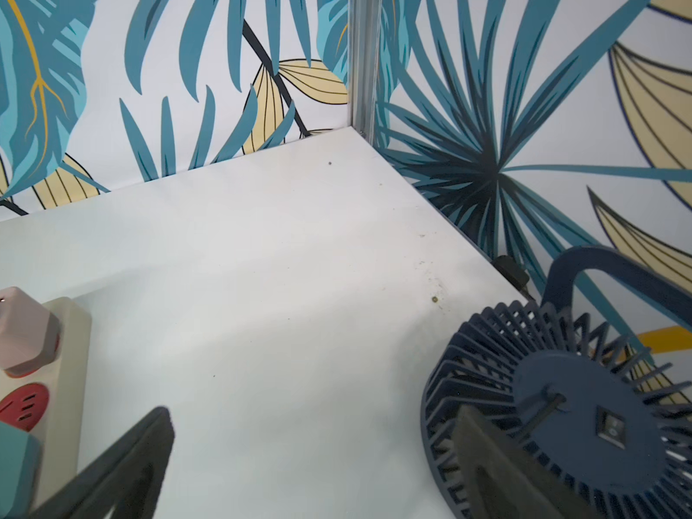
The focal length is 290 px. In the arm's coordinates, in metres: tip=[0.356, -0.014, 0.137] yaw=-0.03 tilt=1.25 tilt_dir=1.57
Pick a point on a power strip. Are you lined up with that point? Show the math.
Power strip: at (57, 427)
Where the gripper would land if lowered straight down: (329, 493)
Error right in the image ≈ -0.183 m
Error up in the image ≈ 0.030 m
Image right, in the arm's axes = (cos(yaw), sin(yaw)) = (cos(-0.03), sin(-0.03)) = (1.000, -0.030)
Image up, in the arm's axes = (-sin(yaw), cos(yaw)) = (0.030, 1.000)
Move = error right · image right + error up · image up = -0.183 · (1.000, -0.030) + 0.030 · (0.030, 1.000) = (-0.182, 0.035) m
New position = tip + move = (0.356, -0.014) + (-0.182, 0.035) = (0.174, 0.021) m
Distance to move = √((-0.182)² + 0.035²) = 0.185 m
Lined up (within 0.02 m)? 0.185 ≥ 0.02, so no
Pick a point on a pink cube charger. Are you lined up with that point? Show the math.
Pink cube charger: at (14, 343)
Where the gripper would land if lowered straight down: (329, 493)
Error right in the image ≈ -0.208 m
Error up in the image ≈ 0.067 m
Image right, in the arm's axes = (cos(yaw), sin(yaw)) = (cos(-0.03), sin(-0.03)) = (1.000, -0.030)
Image up, in the arm's axes = (-sin(yaw), cos(yaw)) = (0.030, 1.000)
Move = error right · image right + error up · image up = -0.208 · (1.000, -0.030) + 0.067 · (0.030, 1.000) = (-0.206, 0.073) m
New position = tip + move = (0.356, -0.014) + (-0.206, 0.073) = (0.150, 0.059) m
Distance to move = √((-0.206)² + 0.073²) = 0.219 m
Lined up (within 0.02 m)? 0.219 ≥ 0.02, so no
